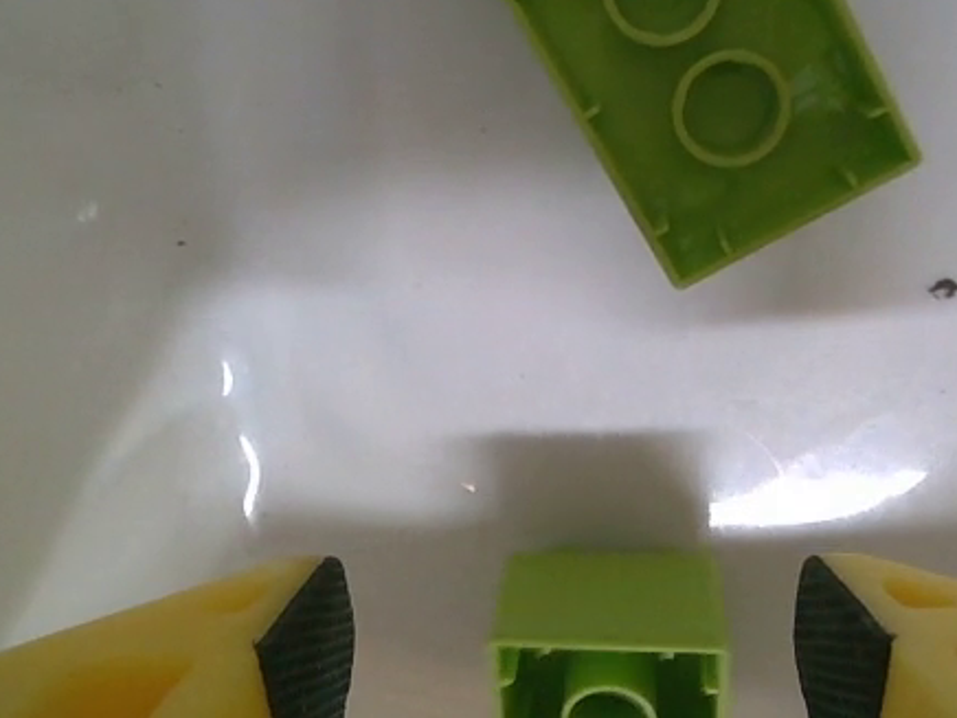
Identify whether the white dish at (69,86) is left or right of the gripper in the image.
left
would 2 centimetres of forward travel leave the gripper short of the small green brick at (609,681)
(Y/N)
N
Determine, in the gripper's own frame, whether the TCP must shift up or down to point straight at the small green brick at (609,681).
down
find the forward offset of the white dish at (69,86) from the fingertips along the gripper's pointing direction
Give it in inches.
approximately 2.0 inches
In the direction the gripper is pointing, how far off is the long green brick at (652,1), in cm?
approximately 2.8 centimetres
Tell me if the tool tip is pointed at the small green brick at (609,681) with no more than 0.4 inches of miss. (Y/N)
N
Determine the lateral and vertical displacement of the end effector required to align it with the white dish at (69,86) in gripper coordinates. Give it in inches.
left: 2.8 inches / up: 1.8 inches
